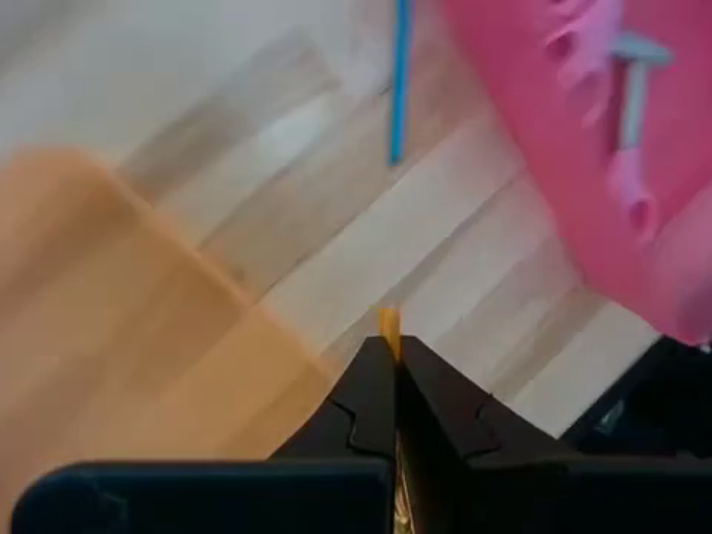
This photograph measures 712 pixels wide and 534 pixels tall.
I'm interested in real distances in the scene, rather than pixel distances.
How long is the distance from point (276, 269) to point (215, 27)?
0.107 metres

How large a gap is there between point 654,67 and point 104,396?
13.73 inches

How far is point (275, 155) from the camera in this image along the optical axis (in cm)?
21.6

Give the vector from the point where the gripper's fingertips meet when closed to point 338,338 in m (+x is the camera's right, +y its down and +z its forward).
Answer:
(-0.018, 0.018, 0.145)

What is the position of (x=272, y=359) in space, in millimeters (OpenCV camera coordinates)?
(-43, 47, 244)

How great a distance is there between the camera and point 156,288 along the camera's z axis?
8.38 inches

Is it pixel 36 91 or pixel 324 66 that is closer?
pixel 36 91

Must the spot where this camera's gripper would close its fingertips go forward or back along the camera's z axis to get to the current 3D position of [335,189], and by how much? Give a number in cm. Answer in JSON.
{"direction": "forward", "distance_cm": 12.1}

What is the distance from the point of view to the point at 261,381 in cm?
24.5

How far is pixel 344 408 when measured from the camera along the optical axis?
71 millimetres

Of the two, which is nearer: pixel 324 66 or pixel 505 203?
pixel 324 66

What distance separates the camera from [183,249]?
0.212m

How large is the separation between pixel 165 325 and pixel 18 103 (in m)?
0.105

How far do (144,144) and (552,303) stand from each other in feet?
0.813

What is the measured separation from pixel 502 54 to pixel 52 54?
0.191 metres

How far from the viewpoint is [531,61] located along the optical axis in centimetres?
21.5

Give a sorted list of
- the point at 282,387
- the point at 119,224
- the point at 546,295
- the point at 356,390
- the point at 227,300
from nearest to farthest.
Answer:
the point at 356,390 < the point at 119,224 < the point at 227,300 < the point at 282,387 < the point at 546,295

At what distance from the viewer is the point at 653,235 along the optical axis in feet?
1.055

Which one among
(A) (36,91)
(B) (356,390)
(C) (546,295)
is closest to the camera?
(B) (356,390)

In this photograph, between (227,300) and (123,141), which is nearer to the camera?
(123,141)

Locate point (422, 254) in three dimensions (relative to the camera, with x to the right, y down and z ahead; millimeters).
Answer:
(35, -7, 259)

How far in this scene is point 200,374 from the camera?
232 mm

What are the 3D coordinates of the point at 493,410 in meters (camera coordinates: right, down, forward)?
(0.020, 0.021, 0.071)

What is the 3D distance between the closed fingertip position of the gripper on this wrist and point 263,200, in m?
0.131

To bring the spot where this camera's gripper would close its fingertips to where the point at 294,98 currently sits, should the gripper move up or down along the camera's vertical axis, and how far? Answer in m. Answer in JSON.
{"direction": "up", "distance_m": 0.094}

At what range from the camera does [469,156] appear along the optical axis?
253 mm
